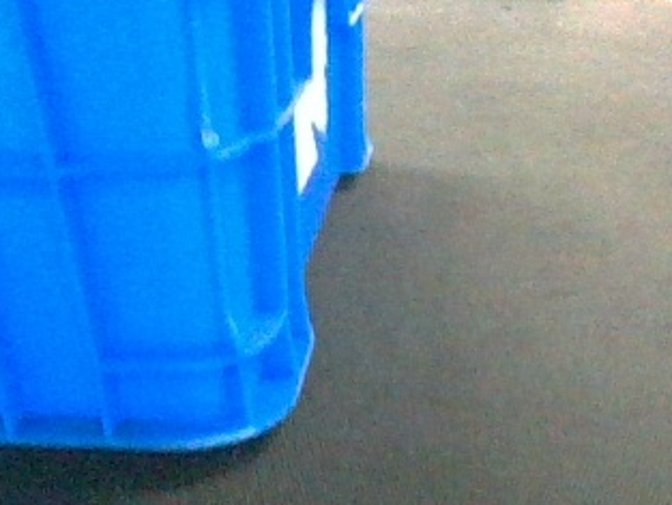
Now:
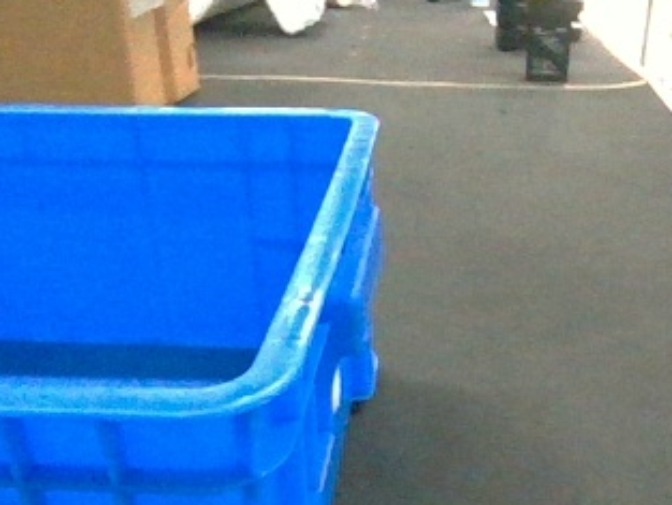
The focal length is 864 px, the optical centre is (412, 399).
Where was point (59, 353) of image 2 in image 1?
hidden
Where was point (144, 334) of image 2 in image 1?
hidden
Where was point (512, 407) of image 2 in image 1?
[524, 191]
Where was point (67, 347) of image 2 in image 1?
hidden
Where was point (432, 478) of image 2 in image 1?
[434, 237]
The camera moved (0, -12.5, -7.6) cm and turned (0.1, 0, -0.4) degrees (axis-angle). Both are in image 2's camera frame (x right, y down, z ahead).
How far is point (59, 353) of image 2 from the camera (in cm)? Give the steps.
Same point in image 1: hidden, so can't triangulate
Estimated depth: about 59.0 cm
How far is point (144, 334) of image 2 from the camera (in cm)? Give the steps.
Same point in image 1: hidden, so can't triangulate
Estimated depth: about 59.2 cm
